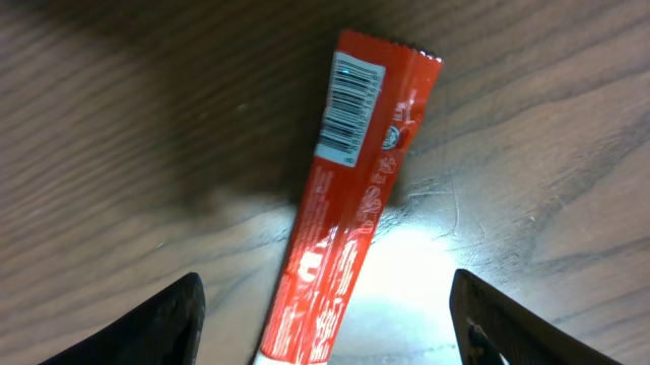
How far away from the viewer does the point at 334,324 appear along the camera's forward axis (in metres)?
0.13

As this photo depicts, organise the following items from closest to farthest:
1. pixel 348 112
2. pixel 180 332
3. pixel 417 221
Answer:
pixel 180 332 < pixel 348 112 < pixel 417 221

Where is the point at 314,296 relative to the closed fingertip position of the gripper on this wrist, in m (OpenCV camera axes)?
(-0.003, 0.009, 0.029)

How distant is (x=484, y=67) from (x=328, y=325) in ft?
0.36

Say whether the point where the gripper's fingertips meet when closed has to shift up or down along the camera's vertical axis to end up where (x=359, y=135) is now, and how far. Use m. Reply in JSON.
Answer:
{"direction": "up", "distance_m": 0.049}

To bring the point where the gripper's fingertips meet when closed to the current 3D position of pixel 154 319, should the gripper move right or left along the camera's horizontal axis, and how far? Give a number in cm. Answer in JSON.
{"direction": "left", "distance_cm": 3.5}

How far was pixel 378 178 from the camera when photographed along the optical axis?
0.361 feet

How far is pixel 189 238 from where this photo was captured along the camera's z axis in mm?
128

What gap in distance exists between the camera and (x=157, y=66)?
11.0cm

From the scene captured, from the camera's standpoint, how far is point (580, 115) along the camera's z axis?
112mm

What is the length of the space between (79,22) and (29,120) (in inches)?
1.58

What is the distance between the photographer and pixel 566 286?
0.13 meters

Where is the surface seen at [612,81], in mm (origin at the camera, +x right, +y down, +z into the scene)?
(97, -33, 109)

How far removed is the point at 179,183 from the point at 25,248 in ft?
0.23

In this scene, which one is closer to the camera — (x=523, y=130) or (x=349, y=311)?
(x=523, y=130)

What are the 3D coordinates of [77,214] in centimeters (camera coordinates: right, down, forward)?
(-9.4, 1.3, 12.6)

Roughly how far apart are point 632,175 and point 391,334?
0.11m

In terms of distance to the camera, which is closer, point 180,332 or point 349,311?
point 180,332

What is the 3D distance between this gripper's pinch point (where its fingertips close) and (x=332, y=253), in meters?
0.03

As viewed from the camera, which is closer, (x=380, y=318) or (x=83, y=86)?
(x=83, y=86)

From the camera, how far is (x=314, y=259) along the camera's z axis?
0.12 meters

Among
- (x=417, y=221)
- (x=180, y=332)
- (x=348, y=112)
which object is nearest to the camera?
(x=180, y=332)

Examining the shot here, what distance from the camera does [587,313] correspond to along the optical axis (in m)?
0.13

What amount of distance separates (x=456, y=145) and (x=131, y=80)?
115mm

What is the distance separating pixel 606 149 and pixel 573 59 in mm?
35

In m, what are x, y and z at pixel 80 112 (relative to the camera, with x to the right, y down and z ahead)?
(-0.085, -0.024, 0.115)

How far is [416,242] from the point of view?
12.6cm
